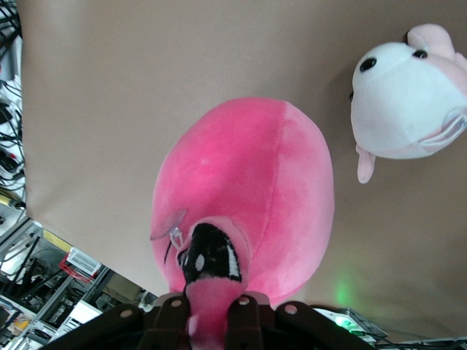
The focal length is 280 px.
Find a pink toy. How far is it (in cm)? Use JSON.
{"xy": [244, 207], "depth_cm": 14.7}
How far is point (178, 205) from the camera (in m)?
0.159
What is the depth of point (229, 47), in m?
0.414
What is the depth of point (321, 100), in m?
0.419
